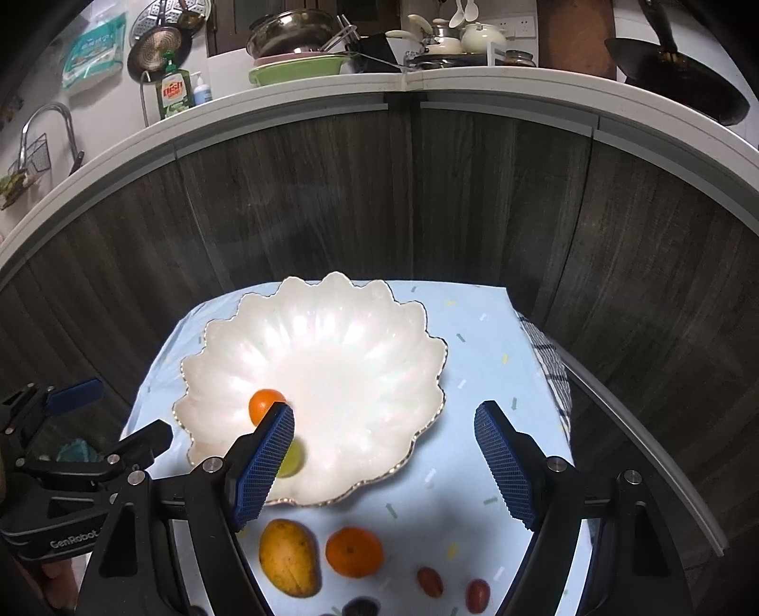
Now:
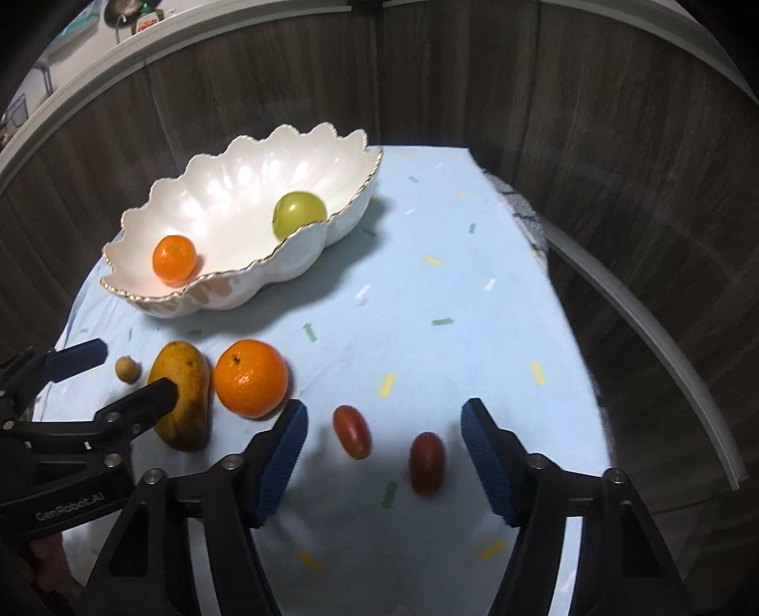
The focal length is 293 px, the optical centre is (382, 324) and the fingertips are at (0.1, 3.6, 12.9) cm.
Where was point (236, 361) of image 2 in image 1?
[348, 551]
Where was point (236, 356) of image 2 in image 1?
[348, 547]
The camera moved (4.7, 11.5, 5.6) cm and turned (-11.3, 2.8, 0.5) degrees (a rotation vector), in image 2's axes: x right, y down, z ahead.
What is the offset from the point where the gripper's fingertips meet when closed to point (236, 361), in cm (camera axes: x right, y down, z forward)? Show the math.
Match in image 1: (348, 551)
Lens distortion: too large to triangulate
Depth by eye ≈ 14.4 cm
Right of the camera ≈ -8.0 cm
Down from the camera ≈ 2.0 cm
Offset = (right, down, depth) - fingertips = (-8.0, 2.0, 14.4) - (0.1, 3.6, 12.9) = (-8.1, -1.6, 1.5) cm
Between the fingers? no
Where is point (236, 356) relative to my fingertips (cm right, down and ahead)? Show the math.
Match in image 1: (348, 547)
Lens distortion: too large to triangulate
Depth by eye ≈ 14.6 cm
Right of the camera ≈ -8.0 cm
Down from the camera ≈ 1.7 cm
Offset = (right, down, depth) - fingertips = (-8.0, 1.7, 14.6) - (0.1, 3.6, 12.9) = (-8.1, -1.9, 1.7) cm
Between the fingers? no
